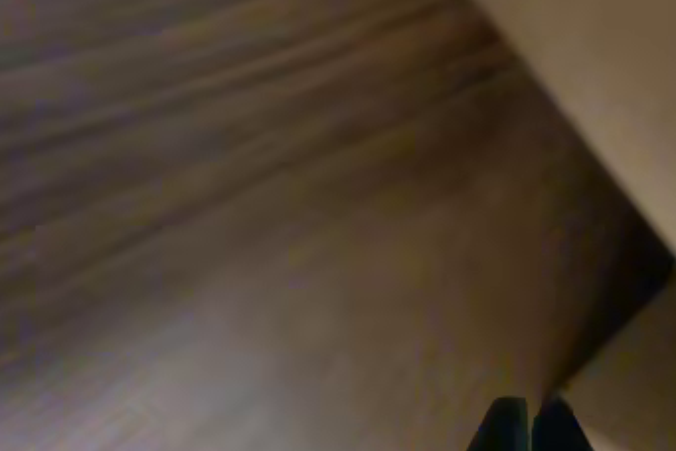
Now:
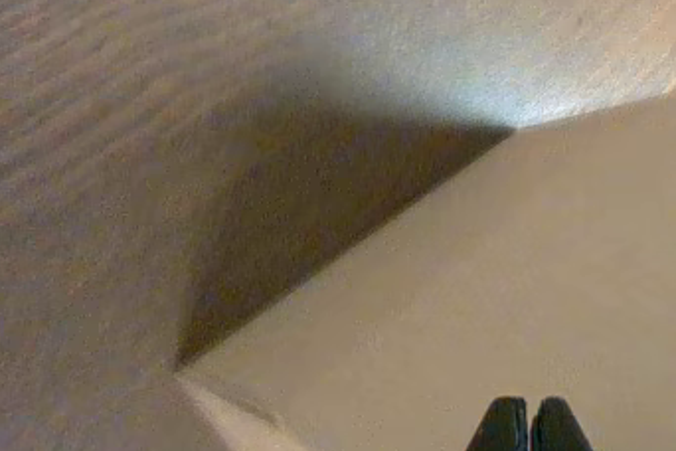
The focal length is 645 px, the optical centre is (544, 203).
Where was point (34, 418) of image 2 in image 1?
[448, 384]
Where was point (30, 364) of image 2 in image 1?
[466, 308]
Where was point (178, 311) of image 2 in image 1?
[595, 274]
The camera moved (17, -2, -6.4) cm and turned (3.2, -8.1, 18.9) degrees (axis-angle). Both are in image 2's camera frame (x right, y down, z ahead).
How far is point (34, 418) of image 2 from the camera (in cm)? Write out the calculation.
Same point in image 1: (448, 384)
Lens distortion: too large to triangulate
Depth by eye ≈ 19.6 cm
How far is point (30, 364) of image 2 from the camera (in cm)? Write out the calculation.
Same point in image 1: (466, 308)
Lens distortion: too large to triangulate
Depth by eye ≈ 19.6 cm
